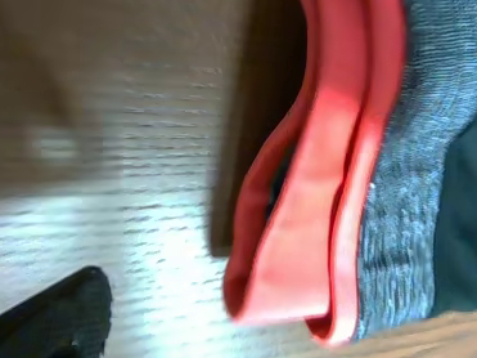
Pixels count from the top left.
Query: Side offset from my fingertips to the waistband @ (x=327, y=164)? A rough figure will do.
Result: Something like 11 mm right.
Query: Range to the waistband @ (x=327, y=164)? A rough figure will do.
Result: Depth: 120 mm.
